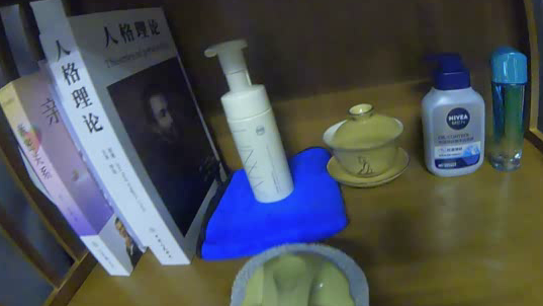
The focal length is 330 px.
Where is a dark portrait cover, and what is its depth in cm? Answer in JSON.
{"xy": [140, 124], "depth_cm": 26.2}
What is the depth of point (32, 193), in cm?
26.2
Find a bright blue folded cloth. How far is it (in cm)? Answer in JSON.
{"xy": [277, 215], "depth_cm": 29.9}
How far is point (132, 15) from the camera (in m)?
0.26
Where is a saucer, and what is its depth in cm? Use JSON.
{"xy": [356, 181], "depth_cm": 32.7}
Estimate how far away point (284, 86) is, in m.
0.37
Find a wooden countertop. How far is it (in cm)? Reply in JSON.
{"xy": [493, 274], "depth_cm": 20.3}
